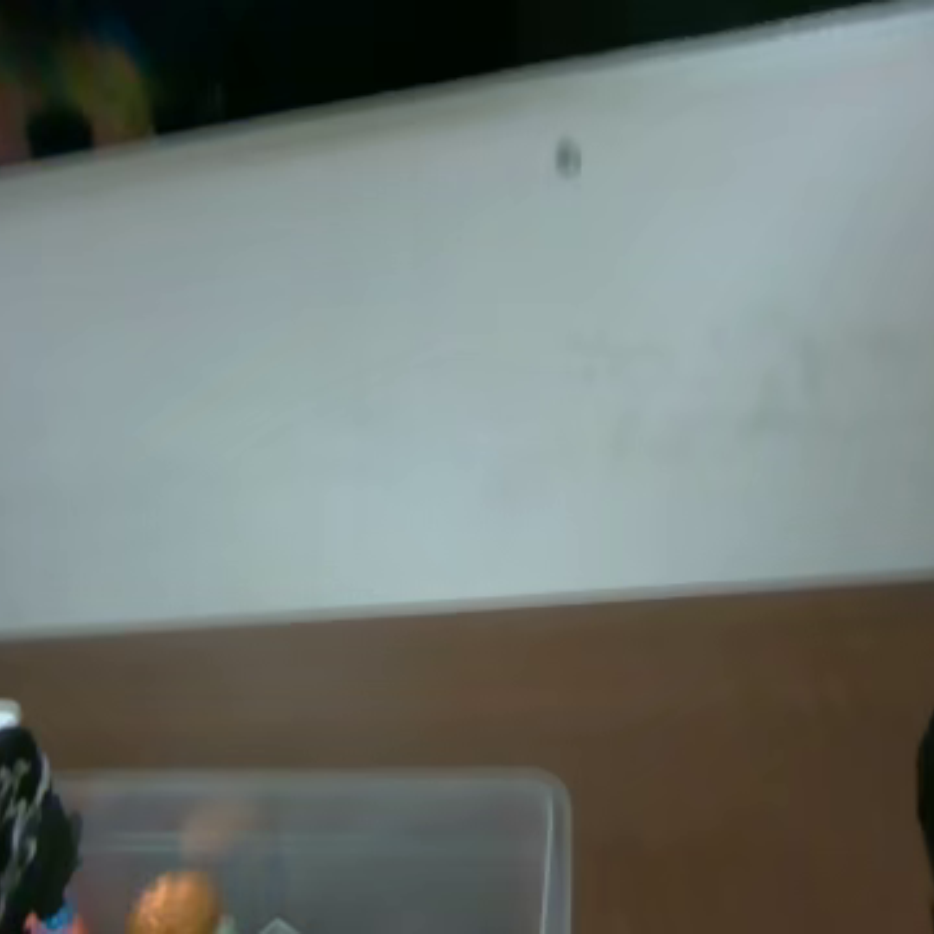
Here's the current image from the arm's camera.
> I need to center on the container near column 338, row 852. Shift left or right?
left
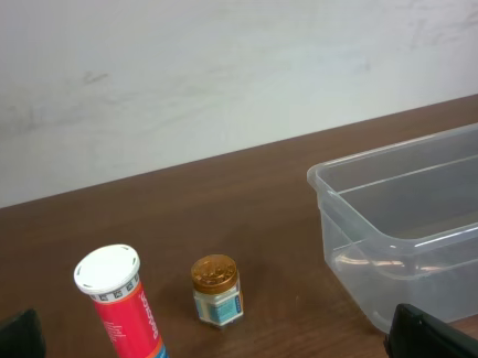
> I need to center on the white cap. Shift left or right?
left
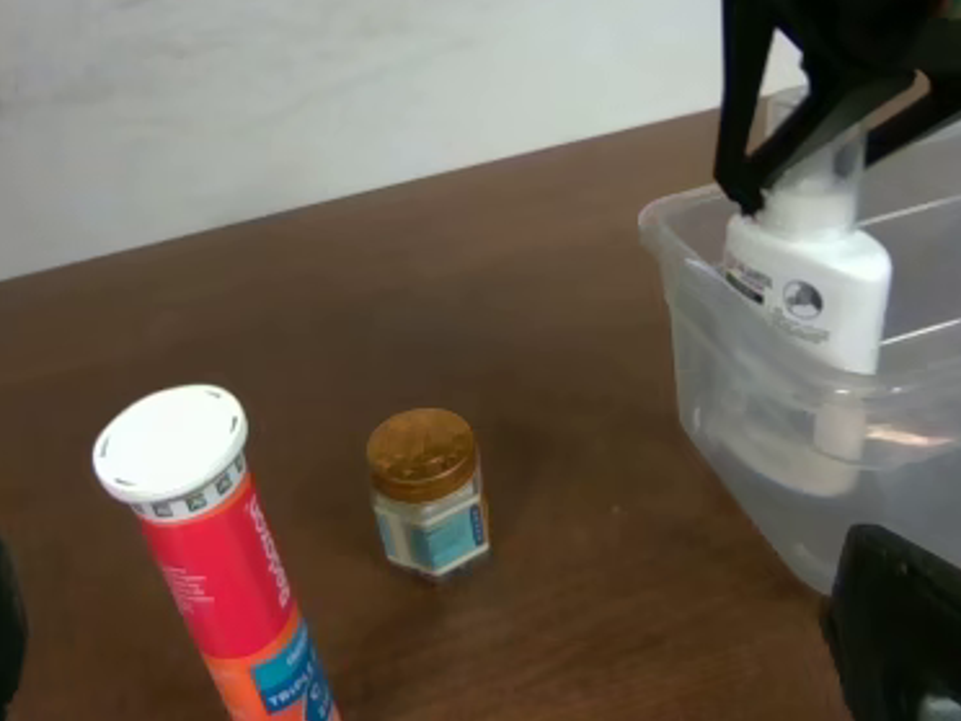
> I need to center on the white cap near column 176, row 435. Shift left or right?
left
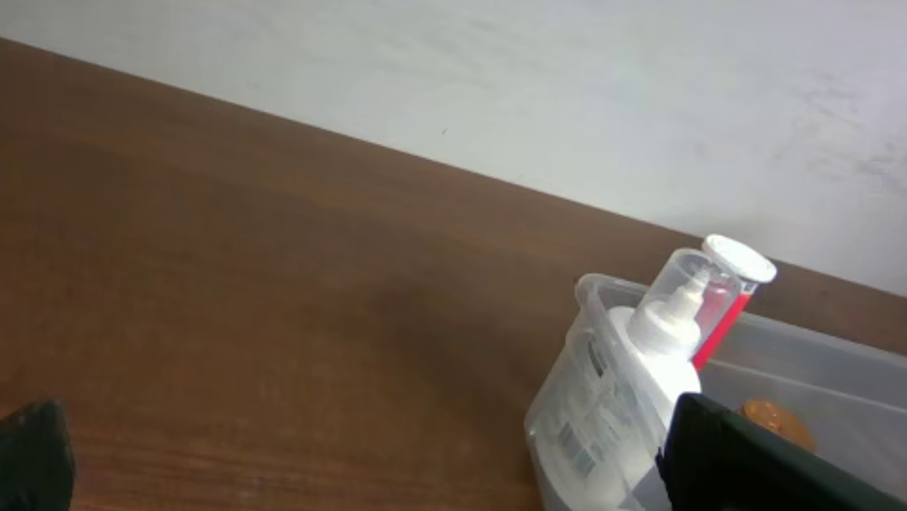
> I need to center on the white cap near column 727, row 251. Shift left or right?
right
